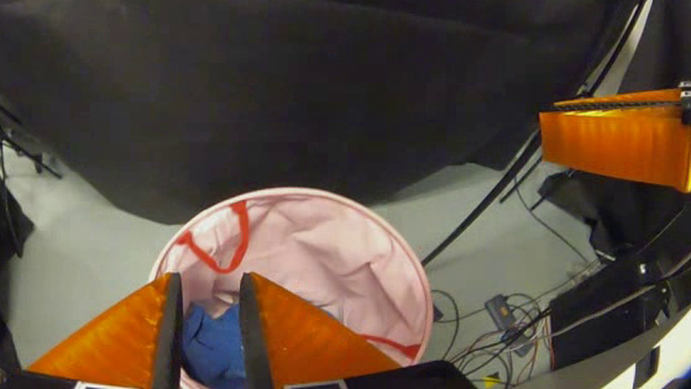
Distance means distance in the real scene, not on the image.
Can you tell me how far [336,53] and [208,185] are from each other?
1.354 feet

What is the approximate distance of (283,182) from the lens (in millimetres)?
817

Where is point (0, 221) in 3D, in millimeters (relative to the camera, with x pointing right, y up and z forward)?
(-783, -122, 672)

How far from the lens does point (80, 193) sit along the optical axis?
2.801 ft

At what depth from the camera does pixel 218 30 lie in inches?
21.70

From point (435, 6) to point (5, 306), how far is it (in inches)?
45.85

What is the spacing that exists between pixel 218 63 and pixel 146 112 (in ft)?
0.573

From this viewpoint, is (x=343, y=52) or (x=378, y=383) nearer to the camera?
(x=378, y=383)

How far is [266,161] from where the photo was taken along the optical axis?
0.769 m

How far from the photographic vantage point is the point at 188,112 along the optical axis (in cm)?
65.1

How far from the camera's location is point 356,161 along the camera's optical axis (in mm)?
790

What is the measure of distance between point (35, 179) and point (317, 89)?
0.815m

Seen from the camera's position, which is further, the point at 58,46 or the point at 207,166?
the point at 207,166

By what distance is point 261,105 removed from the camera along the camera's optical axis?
2.205 ft

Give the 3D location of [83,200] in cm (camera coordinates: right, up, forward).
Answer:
(-65.2, -4.4, 84.6)

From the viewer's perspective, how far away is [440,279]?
100.9cm

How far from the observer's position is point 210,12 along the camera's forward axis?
52.5cm

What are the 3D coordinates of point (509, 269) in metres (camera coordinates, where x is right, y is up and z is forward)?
(0.477, -0.254, 1.041)

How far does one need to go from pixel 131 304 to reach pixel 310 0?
22.68 inches

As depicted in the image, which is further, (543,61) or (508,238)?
(508,238)

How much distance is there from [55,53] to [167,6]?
9.05 inches

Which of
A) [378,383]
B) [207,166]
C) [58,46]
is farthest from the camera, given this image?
[207,166]

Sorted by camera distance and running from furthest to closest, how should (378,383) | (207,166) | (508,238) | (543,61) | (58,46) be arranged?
(508,238) > (207,166) > (543,61) > (58,46) > (378,383)
